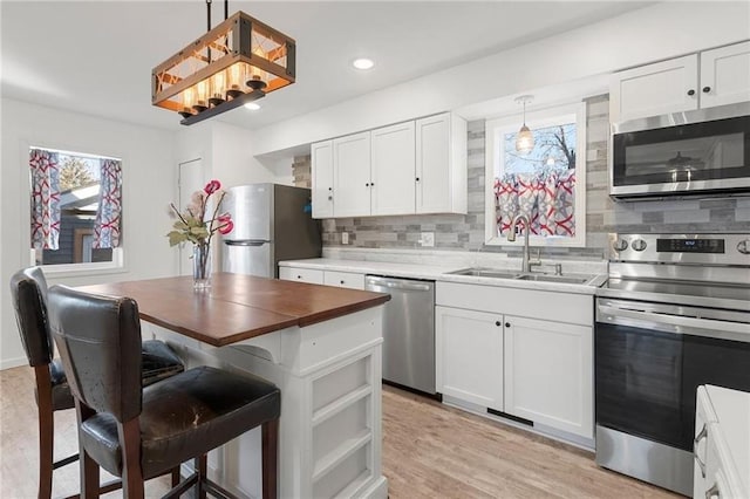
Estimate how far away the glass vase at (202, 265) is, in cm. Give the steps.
Edges: (201, 244), (201, 291)
True size ~ 24.5 cm
Size in the image = 291 - 244 = 47 px
Focal length ~ 380 px
Depth = focal length * true size / size in the image = 380 * 24.5 / 47 = 198.1 cm
